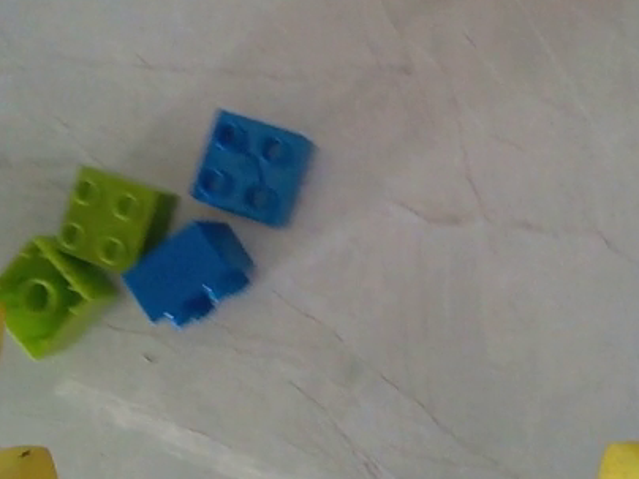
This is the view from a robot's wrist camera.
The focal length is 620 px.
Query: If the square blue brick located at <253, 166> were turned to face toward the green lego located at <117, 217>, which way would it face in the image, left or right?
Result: Left.
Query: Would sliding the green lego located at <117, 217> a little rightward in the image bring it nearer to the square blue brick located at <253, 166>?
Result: Yes.
